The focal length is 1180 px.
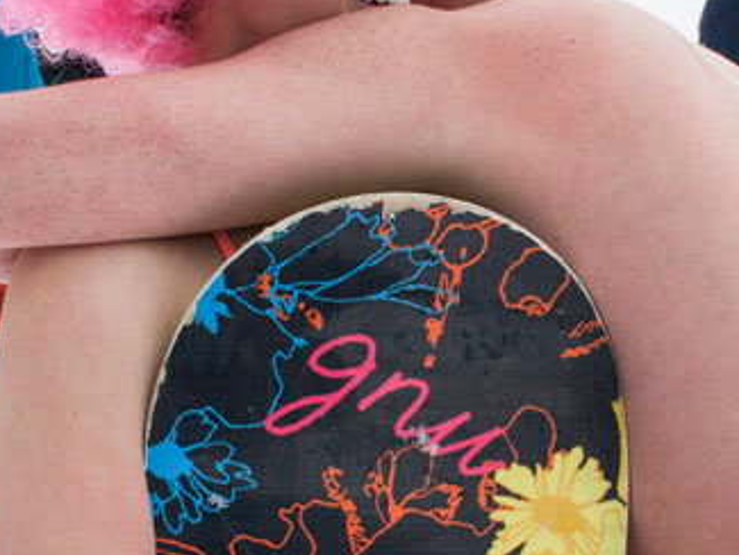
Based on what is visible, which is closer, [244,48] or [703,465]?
[703,465]

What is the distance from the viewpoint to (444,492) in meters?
0.92

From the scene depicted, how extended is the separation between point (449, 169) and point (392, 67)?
98 millimetres

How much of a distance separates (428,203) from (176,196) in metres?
0.20

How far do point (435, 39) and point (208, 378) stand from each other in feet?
1.14

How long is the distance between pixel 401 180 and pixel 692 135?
0.24 m

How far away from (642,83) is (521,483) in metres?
0.35

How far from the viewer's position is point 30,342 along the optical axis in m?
0.94

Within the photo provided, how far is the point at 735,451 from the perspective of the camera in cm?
92

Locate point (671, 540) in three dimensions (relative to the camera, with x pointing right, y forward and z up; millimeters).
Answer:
(252, 973, -219)

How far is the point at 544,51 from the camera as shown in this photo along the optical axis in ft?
3.28

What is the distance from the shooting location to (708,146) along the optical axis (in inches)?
37.9

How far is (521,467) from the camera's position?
36.8 inches

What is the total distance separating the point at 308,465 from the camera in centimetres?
91

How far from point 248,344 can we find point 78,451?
15 cm

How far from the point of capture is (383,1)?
1204mm

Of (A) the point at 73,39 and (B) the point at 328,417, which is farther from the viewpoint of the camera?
(A) the point at 73,39

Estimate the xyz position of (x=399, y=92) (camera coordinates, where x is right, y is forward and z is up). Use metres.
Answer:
(0.03, 0.99, 0.15)

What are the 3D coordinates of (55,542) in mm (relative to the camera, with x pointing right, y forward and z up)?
(-230, 877, -195)

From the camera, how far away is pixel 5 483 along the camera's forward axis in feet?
2.99

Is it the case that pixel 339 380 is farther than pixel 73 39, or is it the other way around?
pixel 73 39
